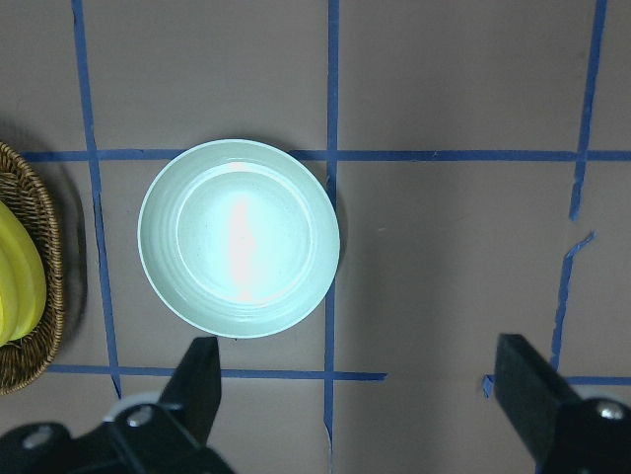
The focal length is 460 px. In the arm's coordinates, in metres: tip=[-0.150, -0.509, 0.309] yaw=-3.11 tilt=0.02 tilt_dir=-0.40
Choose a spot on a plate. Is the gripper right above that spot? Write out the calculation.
Plate: at (240, 232)
Going straight down, the gripper lands at: (348, 214)
Gap right in the image ≈ -0.109 m
Gap up in the image ≈ -0.017 m
Image right, in the arm's axes = (cos(yaw), sin(yaw)) = (cos(-3.11), sin(-3.11)) = (-1.000, -0.032)
Image up, in the arm's axes = (-sin(yaw), cos(yaw)) = (0.032, -1.000)
Move = gap right · image right + gap up · image up = -0.109 · (-1.000, -0.032) + (-0.017) · (0.032, -1.000) = (0.108, 0.020) m
Goal = tip + move = (-0.150, -0.509) + (0.108, 0.020) = (-0.042, -0.489) m
Length of the move = √(0.108² + 0.020²) = 0.110 m
Lined up (within 0.02 m)? 0.110 ≥ 0.02, so no
